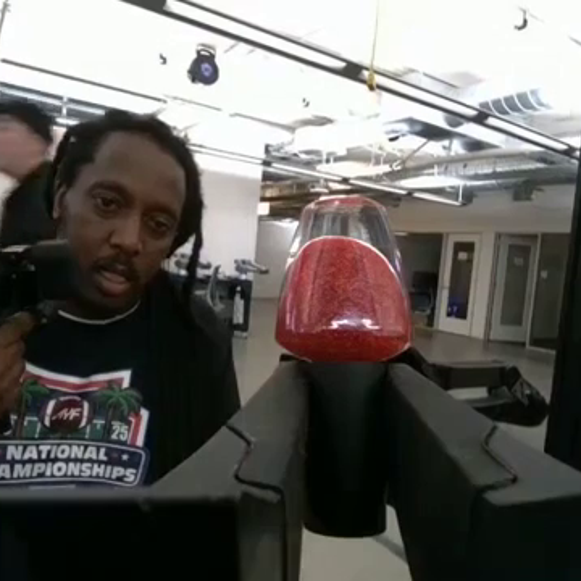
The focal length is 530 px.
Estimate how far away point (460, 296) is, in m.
5.235
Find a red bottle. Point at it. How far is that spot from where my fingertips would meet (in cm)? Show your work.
Where the fingertips would meet: at (337, 383), depth ≈ 10.9 cm
Red bottle: at (344, 313), depth ≈ 9.2 cm
Forward = object depth − fingertip depth = 9.2 − 10.9 = -1.7 cm
Right of the fingertips ≈ 0.0 cm
Down from the fingertips ≈ -1.5 cm
Distance = √(forward² + right² + down²) = √((-1.7)² + 0.0² + (-1.5)²) = 2.3 cm
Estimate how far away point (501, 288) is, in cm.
512.6
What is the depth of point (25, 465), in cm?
55.9
